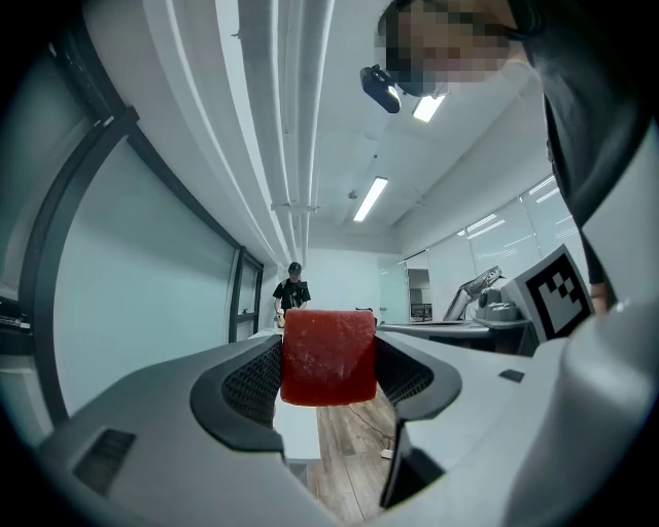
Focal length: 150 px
Where along the depth axis is the spot at pixel (205, 327), counting from the camera? Answer in a sentence.
Answer: From where the picture was taken, the spot at pixel (205, 327) is about 3.6 feet away.
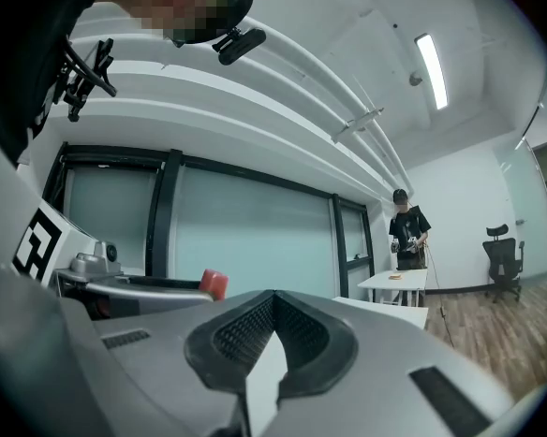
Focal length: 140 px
Where along the depth axis is the spot at pixel (392, 230), counting from the camera? Answer in a sentence.
Answer: From where the picture was taken, the spot at pixel (392, 230) is about 5.1 feet away.
